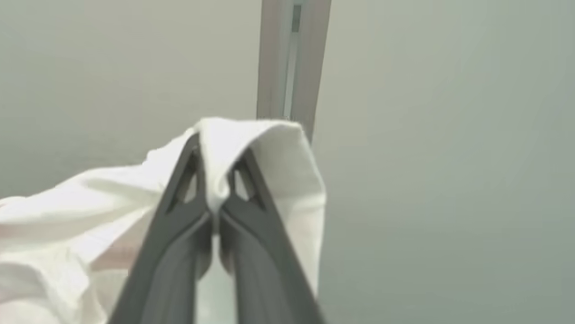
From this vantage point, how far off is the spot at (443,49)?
46.6 centimetres
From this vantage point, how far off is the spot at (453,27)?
45.3 centimetres
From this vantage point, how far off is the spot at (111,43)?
52.8 centimetres
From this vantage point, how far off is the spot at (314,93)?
51.7 centimetres
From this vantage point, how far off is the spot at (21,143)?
65.6 centimetres
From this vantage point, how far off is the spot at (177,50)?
51.9 centimetres
